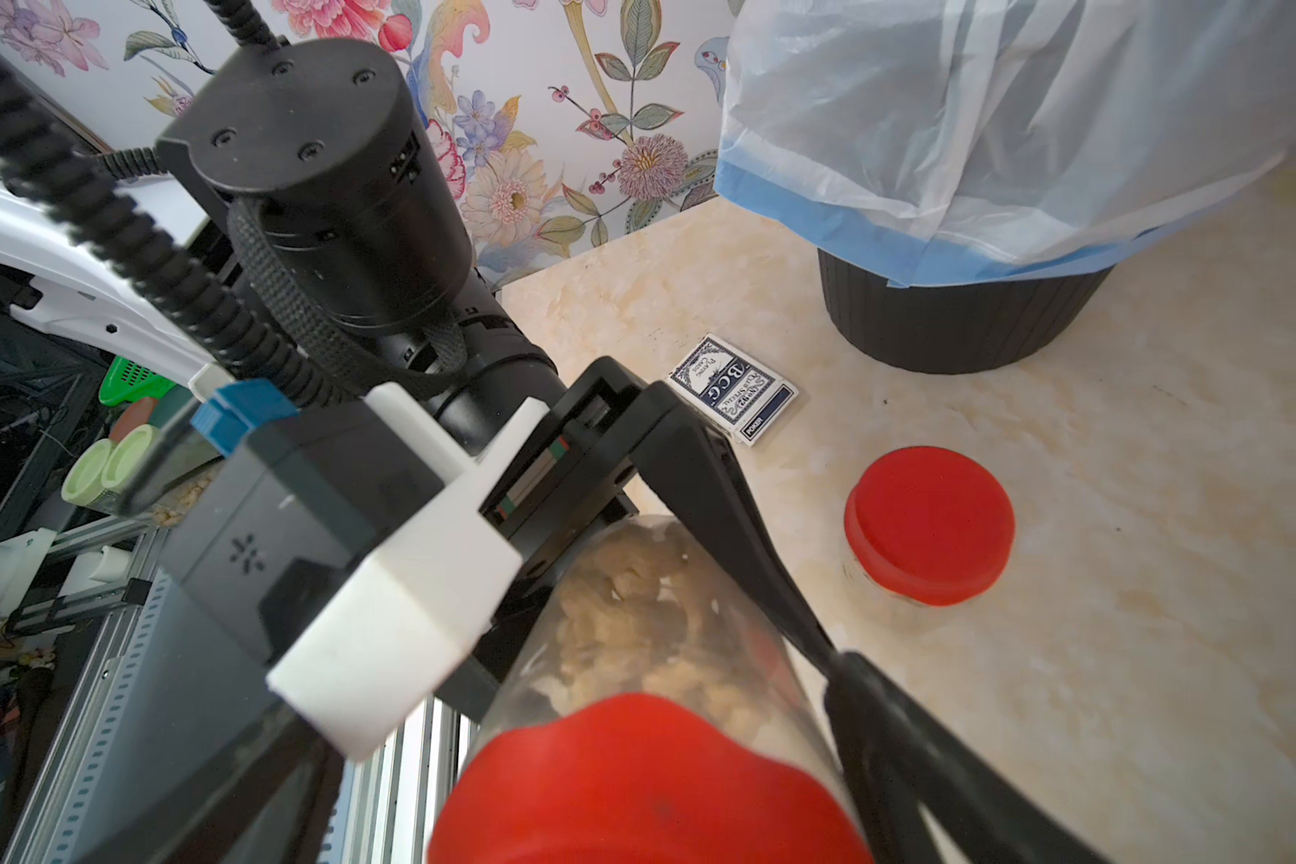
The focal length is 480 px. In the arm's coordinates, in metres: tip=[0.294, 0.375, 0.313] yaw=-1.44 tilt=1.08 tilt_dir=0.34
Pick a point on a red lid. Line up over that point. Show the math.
Red lid: pixel (649, 778)
Going straight down, the gripper lands at: (593, 689)
Offset right in the picture ≈ 0.019 m
Offset up in the picture ≈ -0.012 m
Picture right, in the arm's axes = (cos(yaw), sin(yaw)) = (cos(-1.44), sin(-1.44)) = (0.130, -0.991)
Picture up, in the arm's axes = (-sin(yaw), cos(yaw)) = (0.991, 0.130)
Move = offset right * picture right + offset up * picture up = 0.019 * (0.130, -0.991) + (-0.012) * (0.991, 0.130) = (-0.009, -0.020) m
Target = tip + move = (0.294, 0.375) + (-0.009, -0.020) = (0.285, 0.355) m
Length of the move = sqrt((-0.009)^2 + (-0.020)^2) = 0.022 m
Lined up before the move (within 0.02 m)? 0.022 >= 0.02, so no
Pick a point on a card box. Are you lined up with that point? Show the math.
Card box: pixel (735, 389)
Going straight down, the gripper lands at: (593, 689)
Offset right in the picture ≈ 0.031 m
Offset up in the picture ≈ 0.250 m
Picture right, in the arm's axes = (cos(yaw), sin(yaw)) = (cos(-1.44), sin(-1.44)) = (0.130, -0.991)
Picture up, in the arm's axes = (-sin(yaw), cos(yaw)) = (0.991, 0.130)
Move = offset right * picture right + offset up * picture up = 0.031 * (0.130, -0.991) + 0.250 * (0.991, 0.130) = (0.252, 0.002) m
Target = tip + move = (0.294, 0.375) + (0.252, 0.002) = (0.546, 0.377) m
Length of the move = sqrt(0.252^2 + 0.002^2) = 0.252 m
Lined up (within 0.02 m)? 0.252 >= 0.02, so no
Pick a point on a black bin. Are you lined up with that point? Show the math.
Black bin: pixel (947, 322)
Going straight down, the gripper lands at: (593, 689)
Offset right in the picture ≈ 0.179 m
Offset up in the picture ≈ 0.226 m
Picture right, in the arm's axes = (cos(yaw), sin(yaw)) = (cos(-1.44), sin(-1.44)) = (0.130, -0.991)
Picture up, in the arm's axes = (-sin(yaw), cos(yaw)) = (0.991, 0.130)
Move = offset right * picture right + offset up * picture up = 0.179 * (0.130, -0.991) + 0.226 * (0.991, 0.130) = (0.247, -0.148) m
Target = tip + move = (0.294, 0.375) + (0.247, -0.148) = (0.541, 0.227) m
Length of the move = sqrt(0.247^2 + (-0.148)^2) = 0.288 m
Lined up (within 0.02 m)? 0.288 >= 0.02, so no
